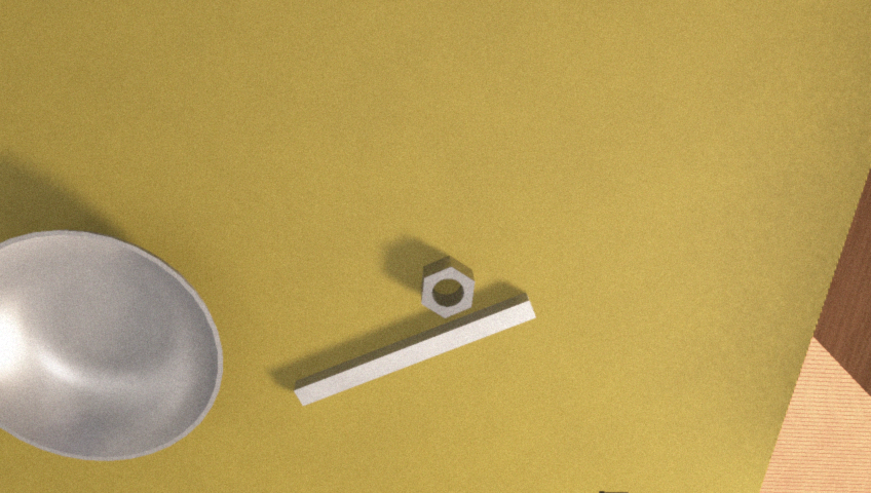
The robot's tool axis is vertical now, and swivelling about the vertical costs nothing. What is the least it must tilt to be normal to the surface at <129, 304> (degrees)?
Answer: 0°
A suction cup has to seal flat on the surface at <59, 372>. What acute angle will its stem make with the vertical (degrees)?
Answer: 31°
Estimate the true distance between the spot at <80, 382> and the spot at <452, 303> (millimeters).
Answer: 254 mm
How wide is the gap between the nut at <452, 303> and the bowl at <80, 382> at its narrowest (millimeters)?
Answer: 125 mm
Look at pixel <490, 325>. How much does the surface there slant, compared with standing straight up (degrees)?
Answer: 90°
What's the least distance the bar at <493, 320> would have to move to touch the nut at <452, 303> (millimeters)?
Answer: 13 mm
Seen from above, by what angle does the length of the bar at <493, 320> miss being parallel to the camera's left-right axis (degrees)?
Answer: 23°
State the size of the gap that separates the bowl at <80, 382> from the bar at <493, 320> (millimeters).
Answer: 55 mm
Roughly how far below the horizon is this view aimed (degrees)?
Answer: 65°
